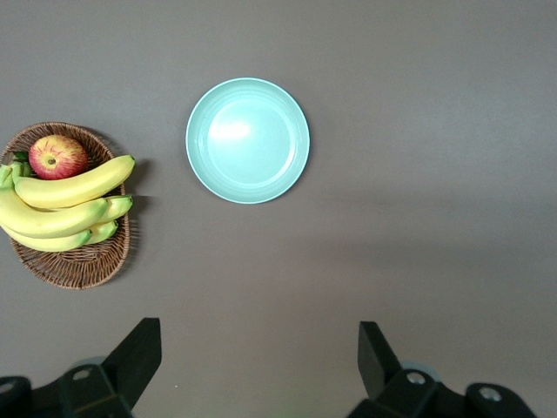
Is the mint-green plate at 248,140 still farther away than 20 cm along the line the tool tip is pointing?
yes

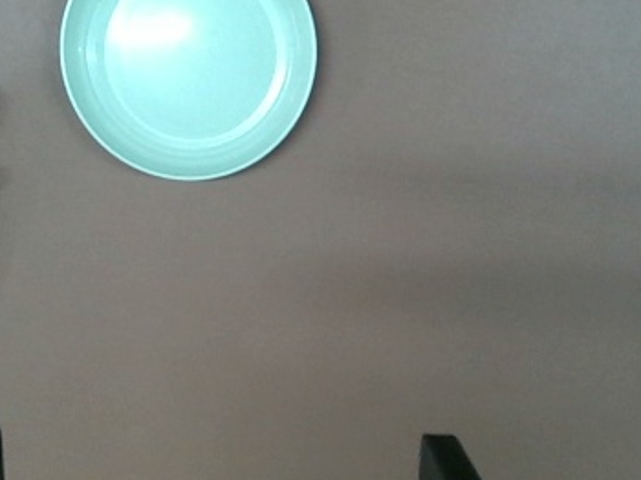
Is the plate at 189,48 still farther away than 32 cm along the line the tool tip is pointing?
yes

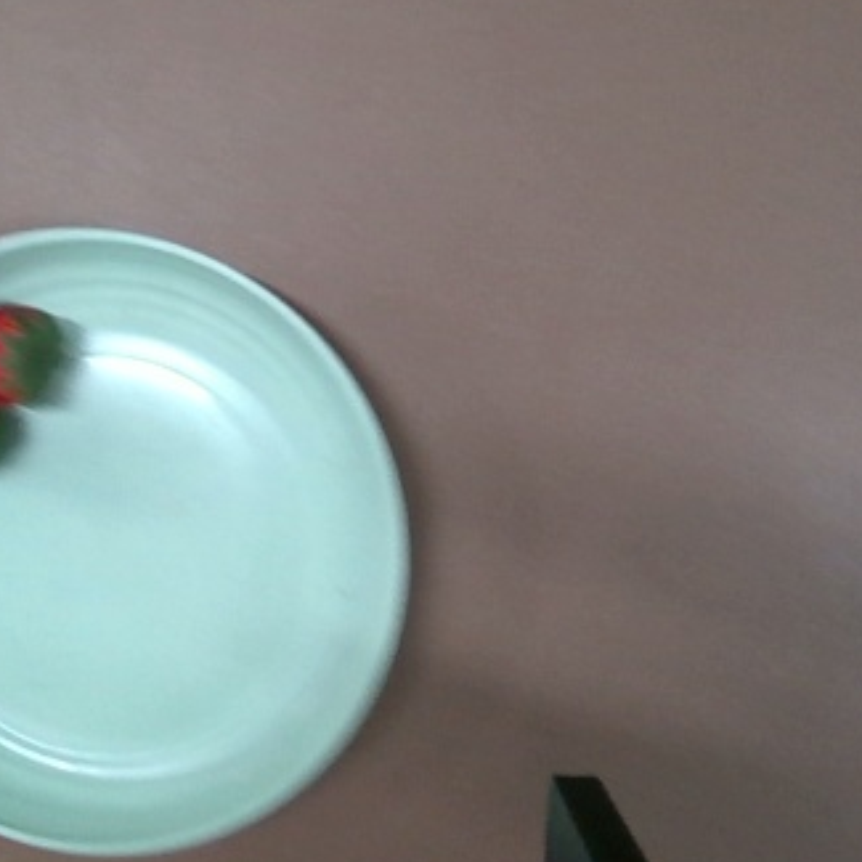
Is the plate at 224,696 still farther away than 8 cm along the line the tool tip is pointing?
yes

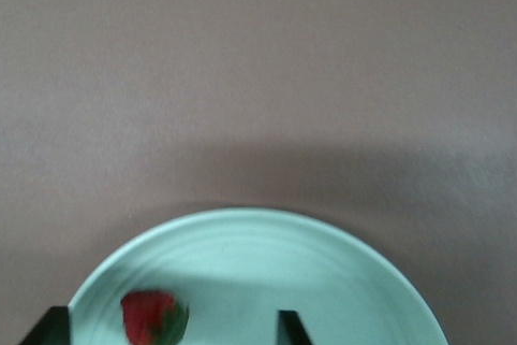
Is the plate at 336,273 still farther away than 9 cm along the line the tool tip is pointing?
no

